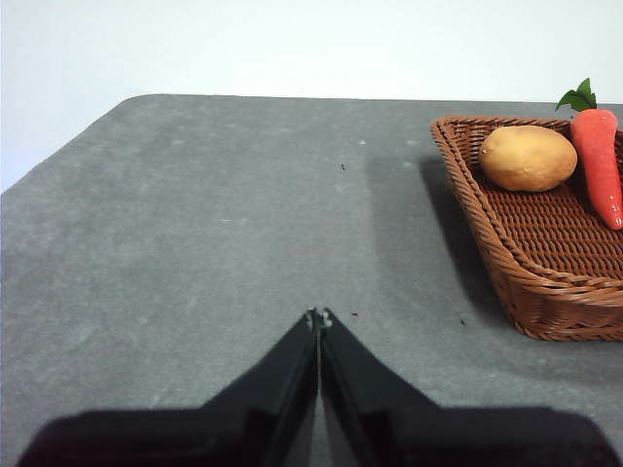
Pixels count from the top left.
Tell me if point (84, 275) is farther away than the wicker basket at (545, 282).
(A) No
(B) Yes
B
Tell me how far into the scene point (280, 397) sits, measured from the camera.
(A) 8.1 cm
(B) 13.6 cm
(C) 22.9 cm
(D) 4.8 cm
A
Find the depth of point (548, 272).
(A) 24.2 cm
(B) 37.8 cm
A
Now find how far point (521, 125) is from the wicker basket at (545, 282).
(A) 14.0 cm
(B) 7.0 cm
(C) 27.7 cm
C
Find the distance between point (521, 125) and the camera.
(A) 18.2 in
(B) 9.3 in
A
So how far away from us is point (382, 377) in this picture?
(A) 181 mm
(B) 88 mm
B
